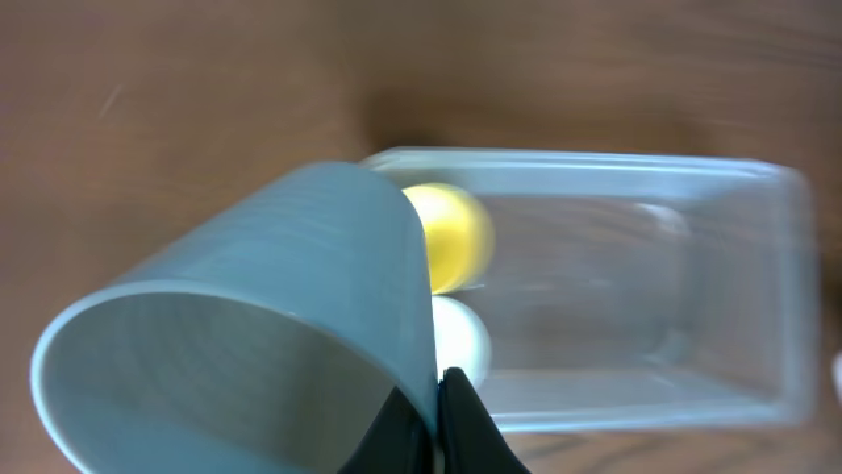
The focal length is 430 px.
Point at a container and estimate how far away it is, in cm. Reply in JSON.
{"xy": [641, 298], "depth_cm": 39.9}
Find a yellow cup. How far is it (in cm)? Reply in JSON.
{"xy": [451, 212], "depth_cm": 29.9}
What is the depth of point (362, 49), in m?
0.39
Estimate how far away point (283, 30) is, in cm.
38.1
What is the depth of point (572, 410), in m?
0.39
